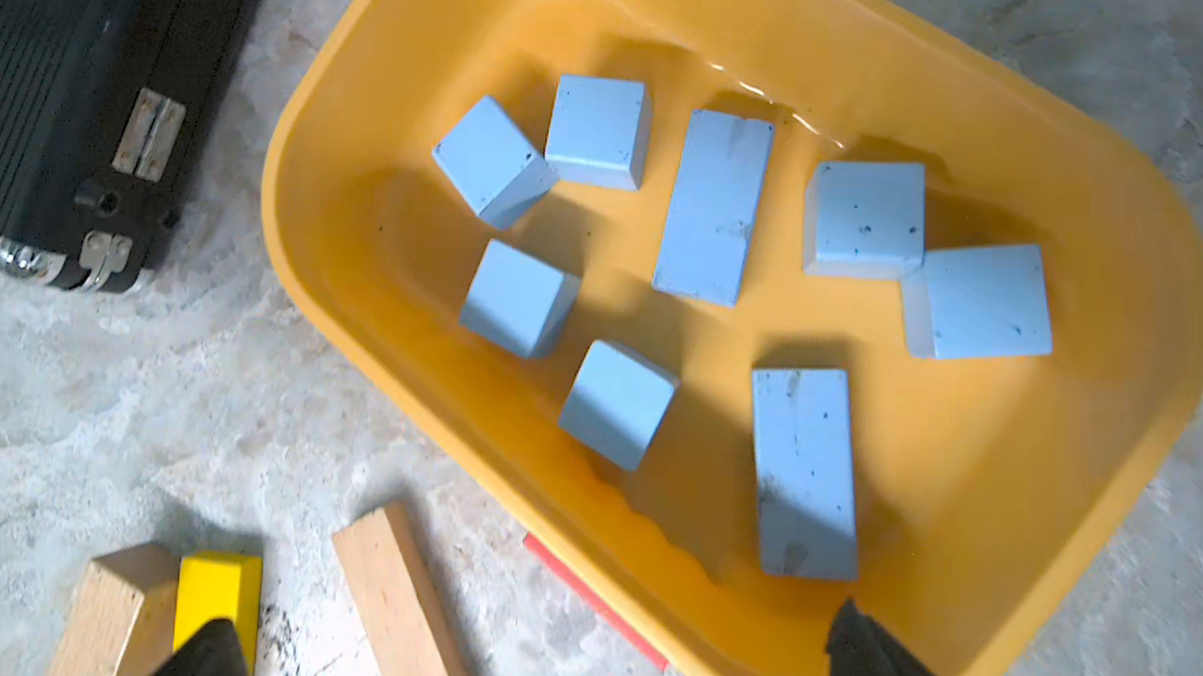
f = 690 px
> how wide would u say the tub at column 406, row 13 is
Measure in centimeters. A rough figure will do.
16 cm
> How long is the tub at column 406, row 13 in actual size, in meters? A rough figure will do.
0.25 m
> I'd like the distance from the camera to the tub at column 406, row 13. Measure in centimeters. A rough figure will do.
24 cm
